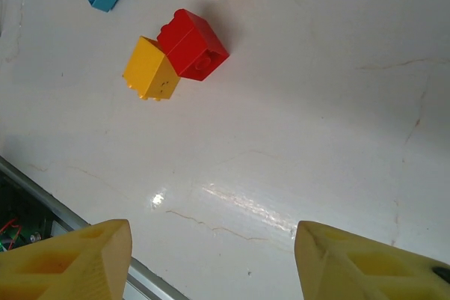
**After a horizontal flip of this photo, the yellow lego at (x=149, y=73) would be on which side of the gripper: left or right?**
Right

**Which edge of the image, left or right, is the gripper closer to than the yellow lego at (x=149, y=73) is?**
Right

